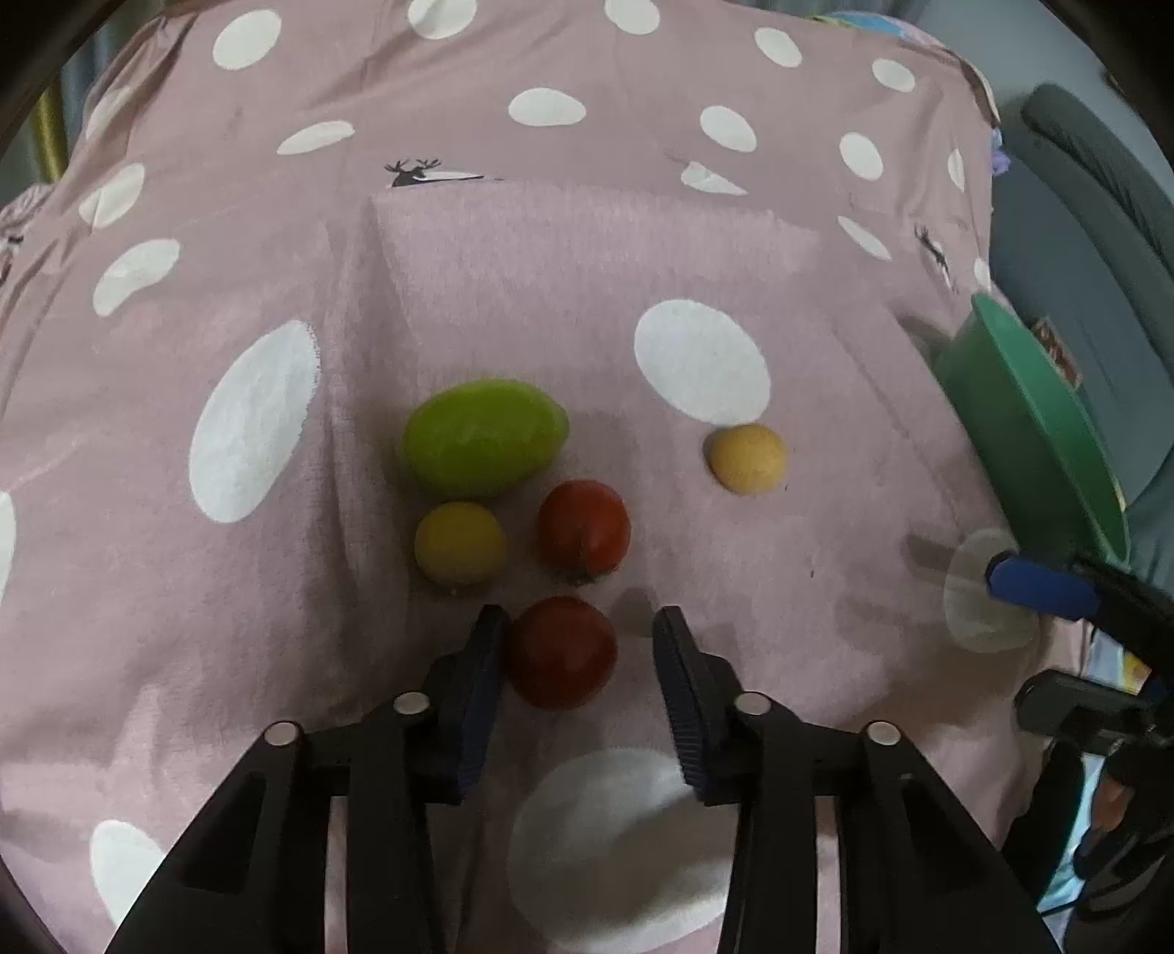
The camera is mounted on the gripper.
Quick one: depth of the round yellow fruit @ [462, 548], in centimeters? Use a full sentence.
The depth of the round yellow fruit @ [462, 548] is 11.2 centimeters.
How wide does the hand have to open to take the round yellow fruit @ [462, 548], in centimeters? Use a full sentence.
The breadth of the round yellow fruit @ [462, 548] is about 2.4 centimeters.
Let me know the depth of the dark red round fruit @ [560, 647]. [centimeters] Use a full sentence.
The dark red round fruit @ [560, 647] appears at a camera distance of 10.5 centimeters.
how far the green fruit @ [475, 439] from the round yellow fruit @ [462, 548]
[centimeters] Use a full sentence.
The vector from the green fruit @ [475, 439] to the round yellow fruit @ [462, 548] has a length of 2.9 centimeters.
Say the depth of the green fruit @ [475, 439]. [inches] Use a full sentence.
The green fruit @ [475, 439] lies at roughly 4.6 inches from the camera.
